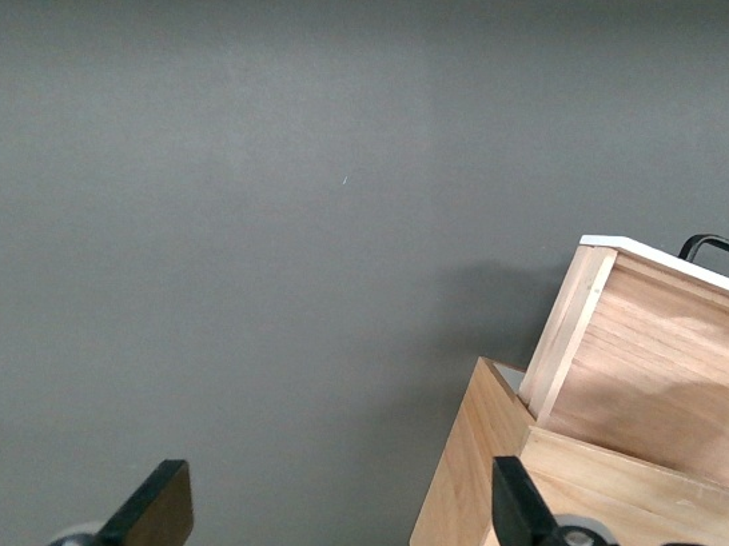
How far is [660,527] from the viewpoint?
0.40 m

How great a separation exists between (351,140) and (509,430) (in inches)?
13.46

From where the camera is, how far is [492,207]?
0.58 m

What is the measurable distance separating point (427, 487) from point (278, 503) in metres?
0.19

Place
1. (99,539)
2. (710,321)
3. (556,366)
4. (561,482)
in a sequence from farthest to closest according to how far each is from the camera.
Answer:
(710,321) → (556,366) → (561,482) → (99,539)

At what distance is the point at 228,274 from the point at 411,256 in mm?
211

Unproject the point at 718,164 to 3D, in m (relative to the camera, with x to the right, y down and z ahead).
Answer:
(0.393, -0.120, 0.565)

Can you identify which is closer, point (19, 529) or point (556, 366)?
point (556, 366)

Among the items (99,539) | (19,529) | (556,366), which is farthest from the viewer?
(19,529)

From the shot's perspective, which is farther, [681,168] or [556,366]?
[681,168]

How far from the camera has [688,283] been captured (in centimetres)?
42.8

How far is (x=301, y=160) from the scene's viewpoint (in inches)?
22.80

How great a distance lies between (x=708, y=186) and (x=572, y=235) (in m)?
0.16

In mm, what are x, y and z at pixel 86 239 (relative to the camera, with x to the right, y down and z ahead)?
(-318, -38, 598)

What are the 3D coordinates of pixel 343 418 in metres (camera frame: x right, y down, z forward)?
(-0.025, 0.176, 0.618)

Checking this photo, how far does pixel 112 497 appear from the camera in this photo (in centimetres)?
64.2

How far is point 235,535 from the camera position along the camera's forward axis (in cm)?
64.4

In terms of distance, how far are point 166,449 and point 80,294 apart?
0.695 feet

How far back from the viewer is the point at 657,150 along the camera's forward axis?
565mm

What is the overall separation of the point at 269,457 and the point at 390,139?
40.4 centimetres

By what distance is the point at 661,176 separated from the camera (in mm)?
569

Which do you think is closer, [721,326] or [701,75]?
[721,326]

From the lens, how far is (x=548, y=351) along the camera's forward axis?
0.45 metres
